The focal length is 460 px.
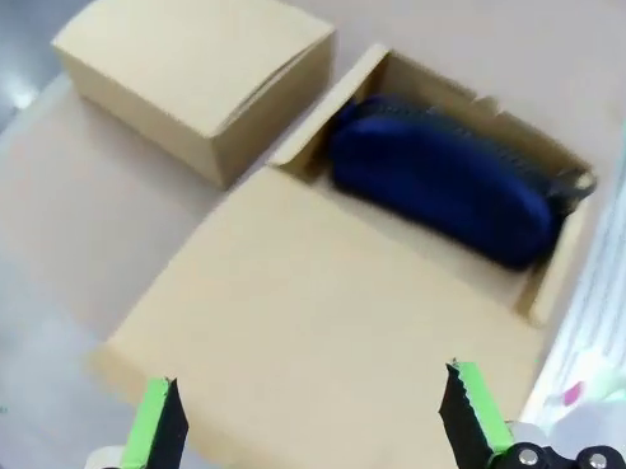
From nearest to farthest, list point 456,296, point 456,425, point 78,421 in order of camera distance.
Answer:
point 456,425
point 456,296
point 78,421

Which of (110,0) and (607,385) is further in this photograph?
(607,385)

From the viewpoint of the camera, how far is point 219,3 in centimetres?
44.1

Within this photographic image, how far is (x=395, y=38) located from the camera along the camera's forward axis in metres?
0.552

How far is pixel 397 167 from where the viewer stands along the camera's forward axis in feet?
1.333

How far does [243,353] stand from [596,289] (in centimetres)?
52.6

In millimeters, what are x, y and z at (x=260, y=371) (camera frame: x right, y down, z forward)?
(-31, 82, 267)

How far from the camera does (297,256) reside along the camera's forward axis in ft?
1.039

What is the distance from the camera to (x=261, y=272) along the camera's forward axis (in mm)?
306

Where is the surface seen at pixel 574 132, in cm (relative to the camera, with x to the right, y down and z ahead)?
(32.7, -13.1, 50.6)

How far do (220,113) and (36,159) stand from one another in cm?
25.1

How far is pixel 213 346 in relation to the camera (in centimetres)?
27.3

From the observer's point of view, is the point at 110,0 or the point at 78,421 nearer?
the point at 110,0

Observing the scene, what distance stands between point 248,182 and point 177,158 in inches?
5.88

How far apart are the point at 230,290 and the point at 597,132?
1.651 ft

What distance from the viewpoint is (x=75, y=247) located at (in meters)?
0.416

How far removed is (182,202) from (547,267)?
33.8cm

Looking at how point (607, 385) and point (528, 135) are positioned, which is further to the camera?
point (607, 385)

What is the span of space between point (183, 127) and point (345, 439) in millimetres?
285

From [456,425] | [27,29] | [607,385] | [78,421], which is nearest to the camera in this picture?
[456,425]

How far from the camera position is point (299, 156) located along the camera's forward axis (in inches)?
15.20

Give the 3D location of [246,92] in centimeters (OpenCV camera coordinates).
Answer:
(-5.7, -12.5, 38.9)

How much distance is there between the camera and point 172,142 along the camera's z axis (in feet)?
1.418
